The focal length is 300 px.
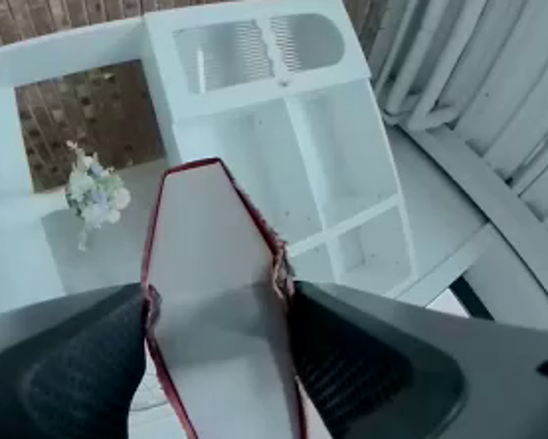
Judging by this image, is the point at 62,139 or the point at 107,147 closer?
the point at 62,139

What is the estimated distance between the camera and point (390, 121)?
1.799 metres

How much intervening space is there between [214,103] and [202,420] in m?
0.726

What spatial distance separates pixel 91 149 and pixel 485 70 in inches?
85.71

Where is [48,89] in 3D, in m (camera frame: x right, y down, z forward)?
(-0.825, -0.444, 0.830)

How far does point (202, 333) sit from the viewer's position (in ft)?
0.309

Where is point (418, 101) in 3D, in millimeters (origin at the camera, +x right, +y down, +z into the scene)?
(820, -609, 1528)

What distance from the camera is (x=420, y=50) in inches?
52.87

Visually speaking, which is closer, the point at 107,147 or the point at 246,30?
the point at 246,30

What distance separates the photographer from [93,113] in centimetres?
102.6

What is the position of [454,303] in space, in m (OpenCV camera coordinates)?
(1.174, 0.584, 1.918)

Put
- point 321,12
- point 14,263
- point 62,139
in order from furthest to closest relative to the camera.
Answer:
point 62,139
point 321,12
point 14,263

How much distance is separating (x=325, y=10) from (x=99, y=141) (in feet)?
3.550

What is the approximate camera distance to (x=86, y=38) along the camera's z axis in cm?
58.6

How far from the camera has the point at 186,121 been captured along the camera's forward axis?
0.711m

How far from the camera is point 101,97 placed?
3.230ft

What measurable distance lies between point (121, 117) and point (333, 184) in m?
0.937

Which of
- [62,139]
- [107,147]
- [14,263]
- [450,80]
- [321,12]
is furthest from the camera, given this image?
[450,80]

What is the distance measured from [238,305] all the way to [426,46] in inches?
67.21

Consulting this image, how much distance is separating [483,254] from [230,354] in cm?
205.2

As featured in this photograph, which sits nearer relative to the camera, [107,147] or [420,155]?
[107,147]

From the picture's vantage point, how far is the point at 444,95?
1.787 m

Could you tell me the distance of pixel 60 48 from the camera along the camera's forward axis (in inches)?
22.70
